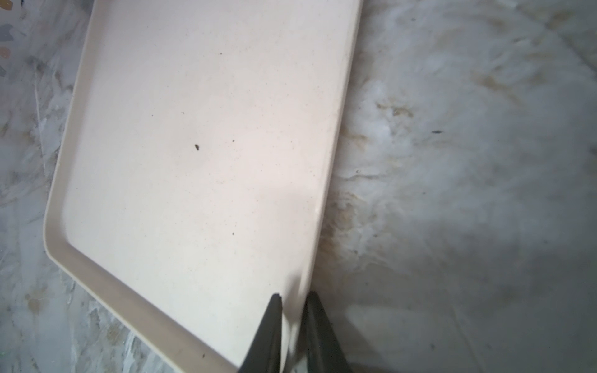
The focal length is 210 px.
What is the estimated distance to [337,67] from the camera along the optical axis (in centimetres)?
10.2

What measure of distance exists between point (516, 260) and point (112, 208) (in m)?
0.248

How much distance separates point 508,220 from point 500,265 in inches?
0.58

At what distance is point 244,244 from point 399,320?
7.7 cm

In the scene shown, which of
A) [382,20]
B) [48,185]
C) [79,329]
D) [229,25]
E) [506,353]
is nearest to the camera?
[506,353]

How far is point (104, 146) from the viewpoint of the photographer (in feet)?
0.619

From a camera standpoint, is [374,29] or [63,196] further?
[63,196]

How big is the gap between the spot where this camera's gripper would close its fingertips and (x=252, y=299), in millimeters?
27

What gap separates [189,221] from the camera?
5.20 inches

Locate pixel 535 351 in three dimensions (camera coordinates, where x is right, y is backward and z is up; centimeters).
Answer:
(7.7, -6.6, -4.9)

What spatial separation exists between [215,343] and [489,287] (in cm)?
13.0

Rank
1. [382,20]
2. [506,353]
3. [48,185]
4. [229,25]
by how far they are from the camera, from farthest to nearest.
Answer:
[48,185] → [229,25] → [382,20] → [506,353]

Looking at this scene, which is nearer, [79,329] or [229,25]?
[229,25]

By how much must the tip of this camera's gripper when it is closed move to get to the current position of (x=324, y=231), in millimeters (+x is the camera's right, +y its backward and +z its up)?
(13, -3, 30)

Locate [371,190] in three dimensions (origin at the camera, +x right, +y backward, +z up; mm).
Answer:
(34, -91, -2)

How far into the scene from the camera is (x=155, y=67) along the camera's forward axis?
16.5 centimetres

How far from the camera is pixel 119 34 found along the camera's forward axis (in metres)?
0.197

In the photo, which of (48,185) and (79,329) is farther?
(48,185)

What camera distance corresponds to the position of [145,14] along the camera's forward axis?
0.180 meters

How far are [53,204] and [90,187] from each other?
0.060 m

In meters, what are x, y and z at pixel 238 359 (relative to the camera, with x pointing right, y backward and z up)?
(-0.029, -0.109, -0.085)

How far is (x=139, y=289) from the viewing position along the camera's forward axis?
0.150 metres

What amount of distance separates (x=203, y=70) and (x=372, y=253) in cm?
14.6

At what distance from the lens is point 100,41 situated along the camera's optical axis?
21.4 centimetres

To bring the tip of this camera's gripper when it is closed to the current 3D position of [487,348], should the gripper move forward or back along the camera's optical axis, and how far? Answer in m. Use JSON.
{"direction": "back", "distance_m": 0.025}

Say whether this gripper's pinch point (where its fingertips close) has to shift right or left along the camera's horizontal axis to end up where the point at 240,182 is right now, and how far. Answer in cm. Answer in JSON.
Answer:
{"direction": "left", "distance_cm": 3.1}

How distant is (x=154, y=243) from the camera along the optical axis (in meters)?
0.145
